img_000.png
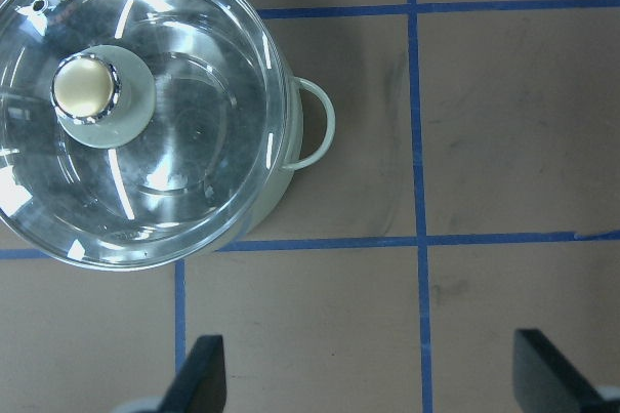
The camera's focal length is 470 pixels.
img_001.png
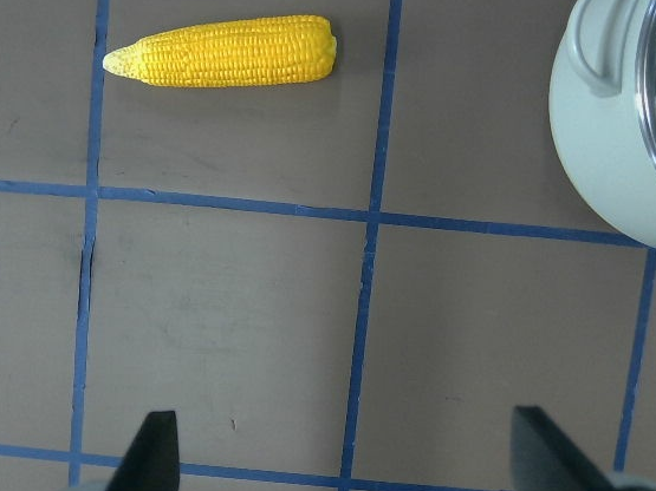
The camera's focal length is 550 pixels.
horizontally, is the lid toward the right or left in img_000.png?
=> left
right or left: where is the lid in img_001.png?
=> right
